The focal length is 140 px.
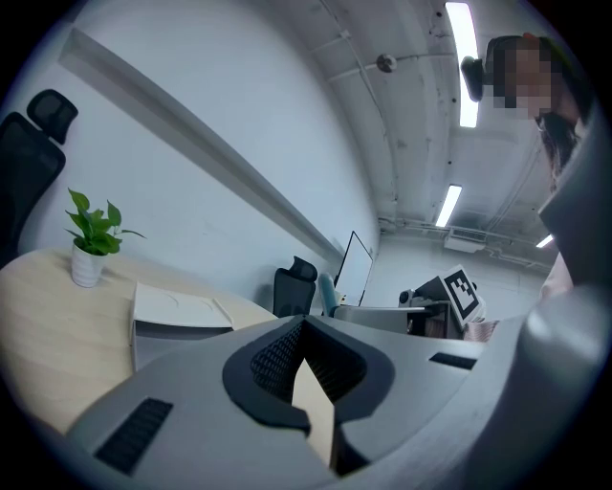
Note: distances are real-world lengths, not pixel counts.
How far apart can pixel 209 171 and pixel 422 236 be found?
16.246ft

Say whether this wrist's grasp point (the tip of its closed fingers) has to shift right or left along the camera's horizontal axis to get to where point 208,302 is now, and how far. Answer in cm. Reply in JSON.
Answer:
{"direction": "left", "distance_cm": 29.9}

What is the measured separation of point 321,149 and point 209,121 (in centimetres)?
107.8

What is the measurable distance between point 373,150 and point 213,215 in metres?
2.50

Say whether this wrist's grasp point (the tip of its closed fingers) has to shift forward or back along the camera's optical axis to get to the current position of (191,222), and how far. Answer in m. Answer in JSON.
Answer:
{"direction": "forward", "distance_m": 0.600}

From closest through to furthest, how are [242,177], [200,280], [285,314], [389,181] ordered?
[200,280]
[242,177]
[285,314]
[389,181]

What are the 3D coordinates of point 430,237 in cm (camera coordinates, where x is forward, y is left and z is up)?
(344.5, -368.8, 11.1)

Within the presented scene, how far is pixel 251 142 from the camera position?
0.76 metres

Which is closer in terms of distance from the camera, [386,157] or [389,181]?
[386,157]

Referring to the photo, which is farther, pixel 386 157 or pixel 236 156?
pixel 386 157

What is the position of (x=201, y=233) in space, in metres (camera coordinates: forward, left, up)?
(0.763, 0.621, 0.052)

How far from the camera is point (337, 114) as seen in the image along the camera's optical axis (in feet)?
4.83

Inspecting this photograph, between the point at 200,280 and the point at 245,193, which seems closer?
the point at 200,280

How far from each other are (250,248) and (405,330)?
1.07 m

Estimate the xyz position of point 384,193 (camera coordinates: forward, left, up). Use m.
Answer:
(2.807, -1.733, 1.034)

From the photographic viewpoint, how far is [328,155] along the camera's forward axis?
142.9 cm

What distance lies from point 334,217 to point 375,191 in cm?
185.9

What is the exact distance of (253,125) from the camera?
74.0 cm

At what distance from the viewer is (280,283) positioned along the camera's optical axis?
1.08 m

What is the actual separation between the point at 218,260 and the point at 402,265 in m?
4.29

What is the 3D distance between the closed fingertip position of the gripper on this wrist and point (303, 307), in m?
1.26

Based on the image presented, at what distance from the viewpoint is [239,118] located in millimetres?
657

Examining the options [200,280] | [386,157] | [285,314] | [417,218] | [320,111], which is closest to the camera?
[200,280]

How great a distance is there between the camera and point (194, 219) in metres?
0.72

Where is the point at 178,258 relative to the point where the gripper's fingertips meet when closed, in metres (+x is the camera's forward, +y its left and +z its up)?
(0.559, 0.727, -0.045)

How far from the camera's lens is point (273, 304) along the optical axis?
100.6 centimetres

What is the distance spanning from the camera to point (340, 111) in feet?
5.05
